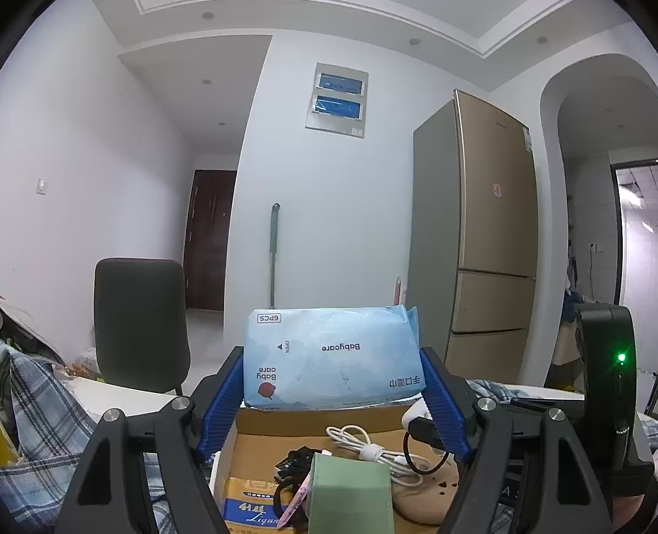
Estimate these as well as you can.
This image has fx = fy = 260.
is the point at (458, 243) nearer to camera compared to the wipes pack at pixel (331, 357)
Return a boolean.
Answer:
False
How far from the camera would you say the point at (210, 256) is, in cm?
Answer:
Around 363.6 cm.
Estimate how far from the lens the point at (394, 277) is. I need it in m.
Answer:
I'd say 1.404 m.
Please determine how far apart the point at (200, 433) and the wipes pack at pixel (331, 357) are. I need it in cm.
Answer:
Approximately 5.6 cm.
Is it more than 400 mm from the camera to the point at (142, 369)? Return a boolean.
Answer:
True
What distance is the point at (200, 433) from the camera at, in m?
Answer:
0.061 m, roughly.
